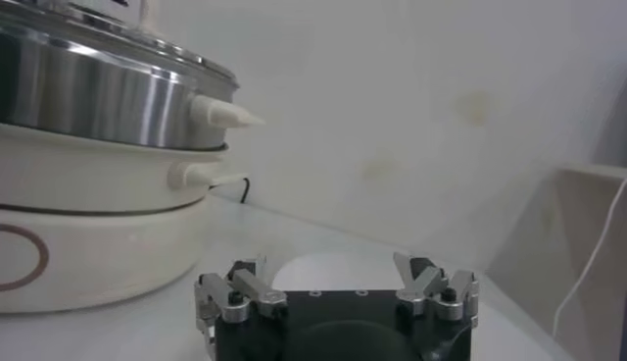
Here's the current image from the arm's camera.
Of the two, the spot at pixel (x=166, y=335) and the spot at pixel (x=24, y=184), which one is farther back?
=> The spot at pixel (x=166, y=335)
farther from camera: the spot at pixel (x=487, y=343) or the spot at pixel (x=168, y=242)?
=> The spot at pixel (x=487, y=343)
What depth does the camera see the spot at pixel (x=207, y=247) at? Don't use digits.
=> Forty-five centimetres
If you stretched a string from the spot at pixel (x=197, y=242) straight to the spot at pixel (x=168, y=242), how long would it be? Don't use digits.
=> Six centimetres
Which is nearer to us in this shot, the spot at pixel (x=197, y=242) or the spot at pixel (x=71, y=33)?
=> The spot at pixel (x=71, y=33)
In three-dimensional space, how far apart are the spot at pixel (x=207, y=247) and the spot at pixel (x=24, y=184)? Don't use digits.
=> Twenty-five centimetres
The spot at pixel (x=487, y=343) is how far from the spot at pixel (x=166, y=335)? Don't use digits.
=> Thirty-four centimetres
